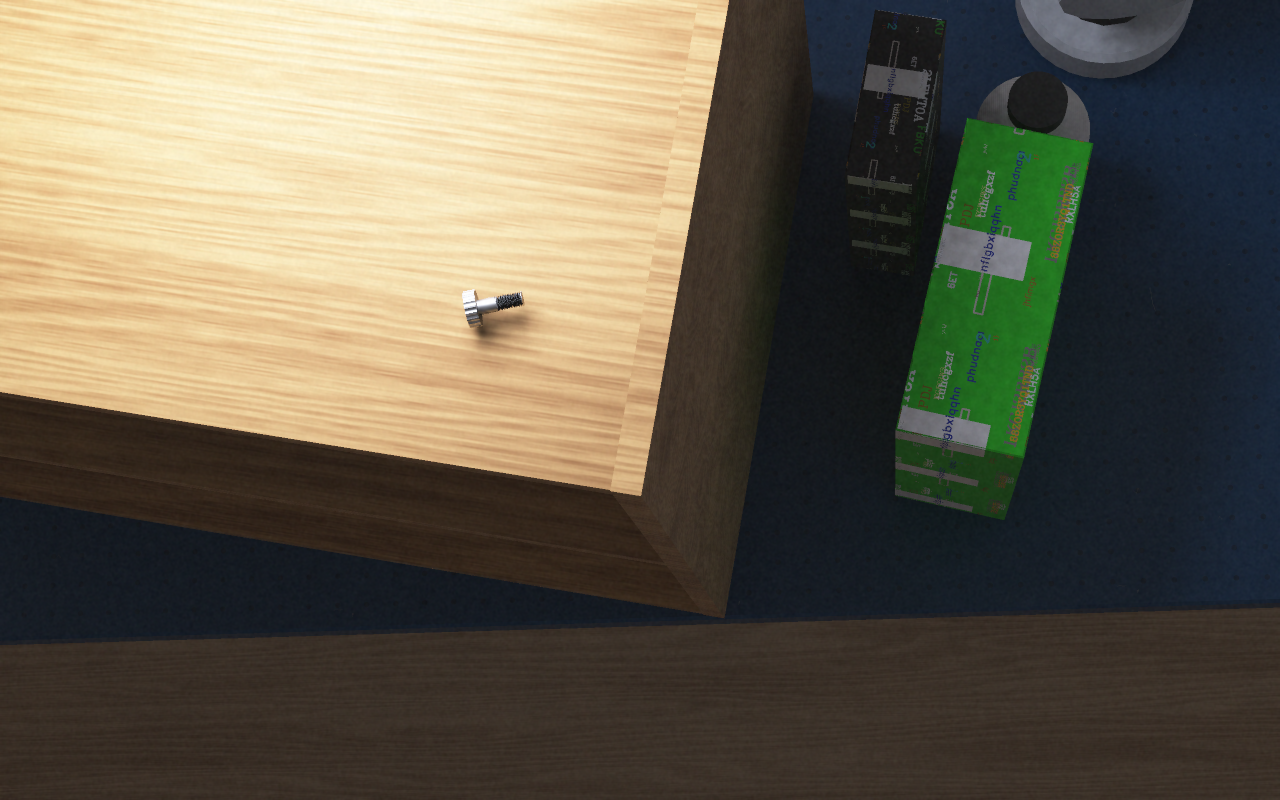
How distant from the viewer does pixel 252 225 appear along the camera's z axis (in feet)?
3.114

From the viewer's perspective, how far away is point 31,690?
2125mm

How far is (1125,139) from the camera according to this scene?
4.560 ft

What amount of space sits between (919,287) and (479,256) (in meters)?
0.501

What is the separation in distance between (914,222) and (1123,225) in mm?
171

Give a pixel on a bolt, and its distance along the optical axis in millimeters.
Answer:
[487, 305], 923 millimeters

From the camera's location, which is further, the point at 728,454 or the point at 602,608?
the point at 602,608

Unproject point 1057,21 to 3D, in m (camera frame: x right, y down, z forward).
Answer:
(0.237, -0.215, 1.371)

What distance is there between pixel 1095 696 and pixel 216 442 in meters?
1.068

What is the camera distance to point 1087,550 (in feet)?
4.423

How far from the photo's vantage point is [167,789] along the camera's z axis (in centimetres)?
209.6

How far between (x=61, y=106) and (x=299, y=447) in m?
0.249

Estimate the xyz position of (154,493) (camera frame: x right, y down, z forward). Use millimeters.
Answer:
(-280, 54, 1397)

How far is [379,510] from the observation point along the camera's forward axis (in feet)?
3.779

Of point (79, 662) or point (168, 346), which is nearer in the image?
point (168, 346)

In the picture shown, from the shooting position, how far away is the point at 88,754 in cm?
210.9

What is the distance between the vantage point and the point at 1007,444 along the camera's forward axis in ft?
3.779

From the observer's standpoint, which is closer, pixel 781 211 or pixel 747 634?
pixel 781 211
